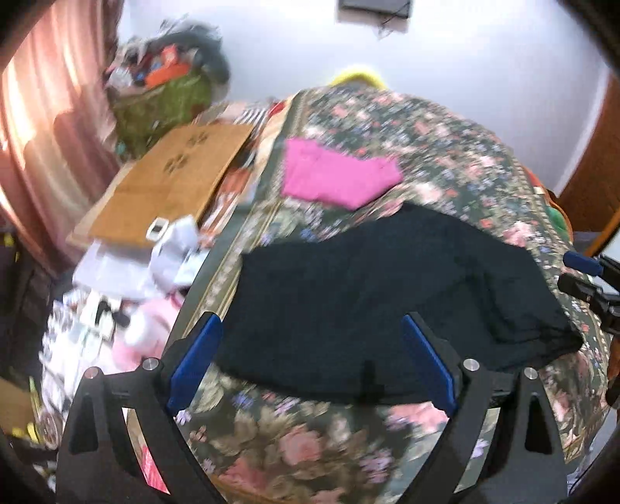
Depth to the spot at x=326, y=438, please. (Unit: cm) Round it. 14 centimeters
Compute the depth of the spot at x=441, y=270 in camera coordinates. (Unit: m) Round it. 0.22 meters
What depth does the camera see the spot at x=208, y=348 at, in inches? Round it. 4 inches
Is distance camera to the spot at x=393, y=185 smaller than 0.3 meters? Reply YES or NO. NO
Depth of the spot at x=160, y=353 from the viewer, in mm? 303 millimeters
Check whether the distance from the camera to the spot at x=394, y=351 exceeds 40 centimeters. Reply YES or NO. NO
